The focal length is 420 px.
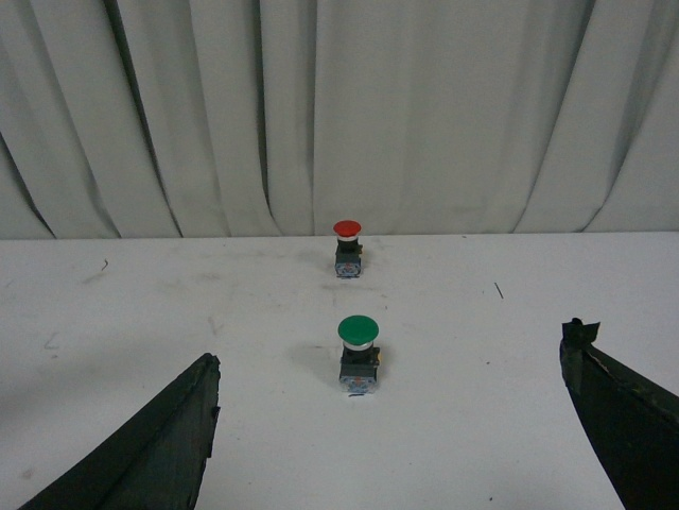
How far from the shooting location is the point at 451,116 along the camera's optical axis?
0.59 m

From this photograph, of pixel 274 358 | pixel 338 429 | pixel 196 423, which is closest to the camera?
pixel 196 423

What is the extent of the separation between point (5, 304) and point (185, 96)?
379 millimetres

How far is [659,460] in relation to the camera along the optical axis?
0.244 feet

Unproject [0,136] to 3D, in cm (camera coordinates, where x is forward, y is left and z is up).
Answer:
(62.5, 50.7, 18.4)

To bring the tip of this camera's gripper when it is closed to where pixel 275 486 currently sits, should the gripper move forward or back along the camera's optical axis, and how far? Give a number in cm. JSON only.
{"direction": "forward", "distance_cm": 24.8}

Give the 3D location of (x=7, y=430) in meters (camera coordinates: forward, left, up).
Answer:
(0.402, 0.319, -0.164)

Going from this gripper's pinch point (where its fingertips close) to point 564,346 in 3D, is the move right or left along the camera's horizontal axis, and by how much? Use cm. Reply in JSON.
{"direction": "right", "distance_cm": 4.7}

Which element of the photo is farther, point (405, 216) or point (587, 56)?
point (405, 216)

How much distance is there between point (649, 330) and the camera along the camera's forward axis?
1.639ft

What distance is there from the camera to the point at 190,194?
2.201ft

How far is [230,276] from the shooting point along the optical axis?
2.041 ft

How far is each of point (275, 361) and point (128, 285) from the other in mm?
283

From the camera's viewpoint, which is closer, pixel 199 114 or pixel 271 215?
pixel 199 114

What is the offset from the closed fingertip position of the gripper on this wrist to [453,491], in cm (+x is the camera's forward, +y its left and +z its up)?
(24.0, -8.4, -16.5)

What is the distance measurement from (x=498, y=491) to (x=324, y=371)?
0.20 meters

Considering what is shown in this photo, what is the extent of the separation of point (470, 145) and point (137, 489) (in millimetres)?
624

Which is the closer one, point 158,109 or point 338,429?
point 338,429

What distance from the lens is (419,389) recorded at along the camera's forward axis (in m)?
0.43

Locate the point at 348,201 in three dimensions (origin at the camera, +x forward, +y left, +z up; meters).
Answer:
(0.672, -0.013, 0.093)

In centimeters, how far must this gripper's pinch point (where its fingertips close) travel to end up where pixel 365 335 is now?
30.3

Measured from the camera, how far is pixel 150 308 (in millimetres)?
562

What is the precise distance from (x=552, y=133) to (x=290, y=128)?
1.231ft

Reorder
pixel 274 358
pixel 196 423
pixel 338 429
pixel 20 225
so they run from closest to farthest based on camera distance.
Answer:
pixel 196 423 < pixel 338 429 < pixel 274 358 < pixel 20 225

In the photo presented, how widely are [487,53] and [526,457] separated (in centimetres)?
47.3

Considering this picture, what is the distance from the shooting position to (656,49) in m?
0.54

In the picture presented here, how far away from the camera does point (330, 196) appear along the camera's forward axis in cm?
66.5
